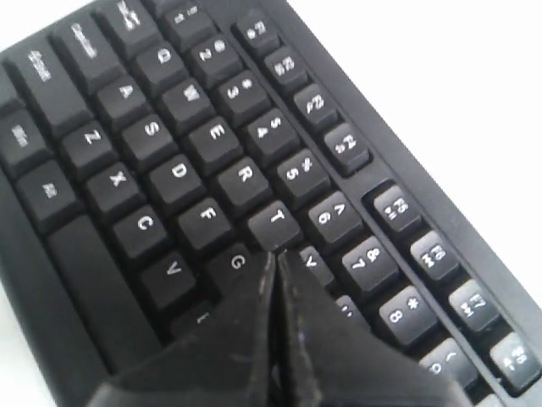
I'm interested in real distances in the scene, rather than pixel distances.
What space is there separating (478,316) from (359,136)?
0.070 meters

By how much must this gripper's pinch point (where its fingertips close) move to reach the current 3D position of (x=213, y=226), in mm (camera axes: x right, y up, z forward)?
(-21, 20, 20)

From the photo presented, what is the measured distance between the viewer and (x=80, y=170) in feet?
0.480

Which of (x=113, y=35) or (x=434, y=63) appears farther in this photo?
(x=434, y=63)

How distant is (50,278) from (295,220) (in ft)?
0.274

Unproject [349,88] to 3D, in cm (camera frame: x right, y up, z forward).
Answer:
(3.0, 3.7, 15.7)

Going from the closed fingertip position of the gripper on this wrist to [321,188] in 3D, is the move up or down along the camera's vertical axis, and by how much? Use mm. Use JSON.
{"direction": "up", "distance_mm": 33}

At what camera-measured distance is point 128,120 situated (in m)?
0.153

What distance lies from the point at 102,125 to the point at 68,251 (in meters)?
0.046

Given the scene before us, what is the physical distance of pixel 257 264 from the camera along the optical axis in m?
0.104

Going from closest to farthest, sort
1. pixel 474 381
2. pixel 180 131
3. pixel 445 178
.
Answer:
pixel 474 381, pixel 180 131, pixel 445 178

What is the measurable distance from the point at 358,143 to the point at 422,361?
73mm

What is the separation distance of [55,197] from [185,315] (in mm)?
60

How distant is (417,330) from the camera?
0.130 meters

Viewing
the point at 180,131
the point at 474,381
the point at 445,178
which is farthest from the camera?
the point at 445,178

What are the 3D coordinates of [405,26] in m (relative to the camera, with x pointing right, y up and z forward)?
(0.062, 0.073, 0.193)

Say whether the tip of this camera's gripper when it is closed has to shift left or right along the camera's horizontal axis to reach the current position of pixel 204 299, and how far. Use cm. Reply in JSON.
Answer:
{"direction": "left", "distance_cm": 2.3}

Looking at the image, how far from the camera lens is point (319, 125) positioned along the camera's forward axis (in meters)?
0.150

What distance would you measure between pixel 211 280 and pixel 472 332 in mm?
83

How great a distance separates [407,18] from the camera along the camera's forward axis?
0.195 meters

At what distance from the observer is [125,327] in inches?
5.17

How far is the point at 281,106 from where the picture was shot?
6.10 inches

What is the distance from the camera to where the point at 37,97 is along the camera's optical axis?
153 mm

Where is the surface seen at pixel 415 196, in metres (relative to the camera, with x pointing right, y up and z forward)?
(0.050, -0.004, 0.145)

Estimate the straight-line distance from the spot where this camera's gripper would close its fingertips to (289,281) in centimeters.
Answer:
2.8

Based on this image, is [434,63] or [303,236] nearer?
[303,236]
